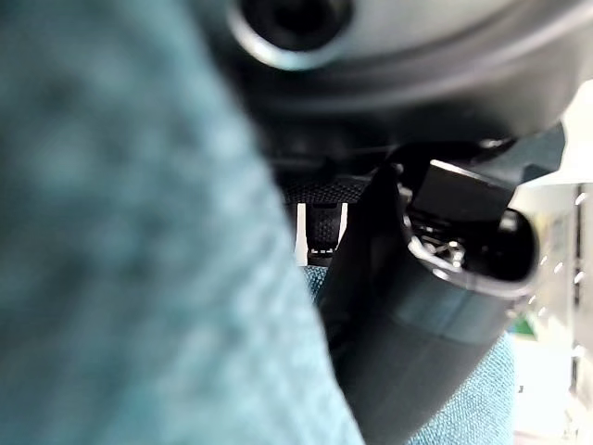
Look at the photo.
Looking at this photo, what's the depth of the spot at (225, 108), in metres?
0.046 metres.

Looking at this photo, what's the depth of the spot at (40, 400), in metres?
0.035 metres.

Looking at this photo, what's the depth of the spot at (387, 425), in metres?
0.075 metres.

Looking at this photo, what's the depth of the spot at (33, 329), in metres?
0.037 metres.

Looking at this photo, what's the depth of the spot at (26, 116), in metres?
0.037 metres.

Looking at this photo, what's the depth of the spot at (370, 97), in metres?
0.050 metres.

